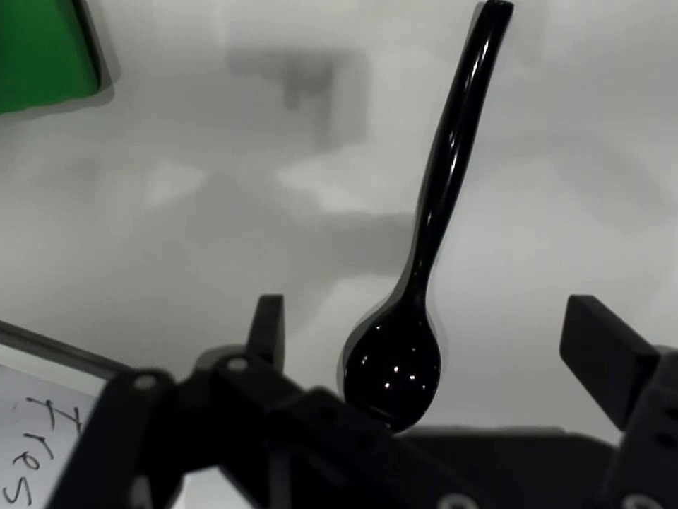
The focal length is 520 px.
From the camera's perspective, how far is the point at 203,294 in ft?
0.959

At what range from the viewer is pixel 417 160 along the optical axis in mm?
284

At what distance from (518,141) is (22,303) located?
0.288 m

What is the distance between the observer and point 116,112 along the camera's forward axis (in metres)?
0.259

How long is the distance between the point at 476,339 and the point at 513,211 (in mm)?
82

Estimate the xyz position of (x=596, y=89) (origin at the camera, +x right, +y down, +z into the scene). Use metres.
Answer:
(0.139, -0.089, 0.284)

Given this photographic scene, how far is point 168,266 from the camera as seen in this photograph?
28.5 cm

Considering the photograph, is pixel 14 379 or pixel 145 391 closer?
pixel 145 391

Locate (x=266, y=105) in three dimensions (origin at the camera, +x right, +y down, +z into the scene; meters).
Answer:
(-0.038, -0.077, 0.267)

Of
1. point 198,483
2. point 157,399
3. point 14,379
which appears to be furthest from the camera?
point 198,483

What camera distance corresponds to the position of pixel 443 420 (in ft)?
1.102

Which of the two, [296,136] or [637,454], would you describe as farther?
[296,136]

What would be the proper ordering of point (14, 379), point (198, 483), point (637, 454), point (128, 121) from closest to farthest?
1. point (637, 454)
2. point (128, 121)
3. point (14, 379)
4. point (198, 483)

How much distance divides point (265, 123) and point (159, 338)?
13.8 centimetres

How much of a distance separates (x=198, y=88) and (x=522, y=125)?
0.173 meters

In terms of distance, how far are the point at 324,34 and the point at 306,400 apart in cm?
21.5

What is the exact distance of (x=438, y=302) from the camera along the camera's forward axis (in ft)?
1.021

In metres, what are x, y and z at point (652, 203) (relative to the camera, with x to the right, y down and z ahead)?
(0.183, -0.029, 0.308)

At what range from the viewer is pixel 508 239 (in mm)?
304

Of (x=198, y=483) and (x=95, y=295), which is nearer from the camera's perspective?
(x=95, y=295)

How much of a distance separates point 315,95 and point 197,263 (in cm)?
11.1

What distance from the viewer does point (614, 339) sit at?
133mm

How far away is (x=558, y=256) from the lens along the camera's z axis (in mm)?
311
